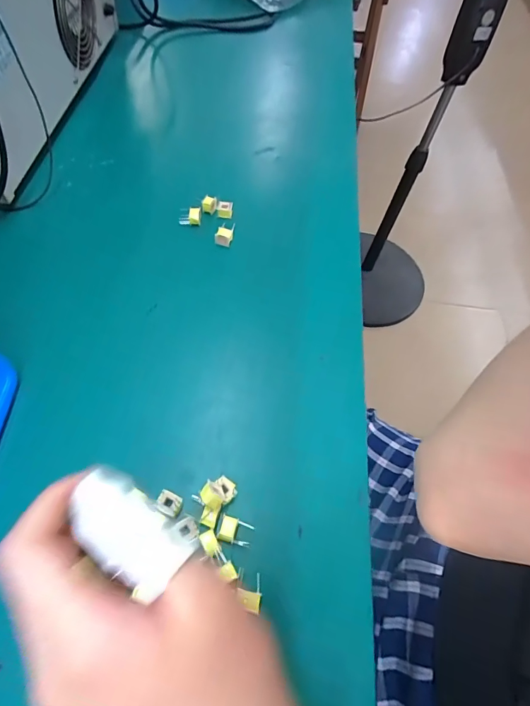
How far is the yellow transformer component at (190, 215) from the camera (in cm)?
43.1
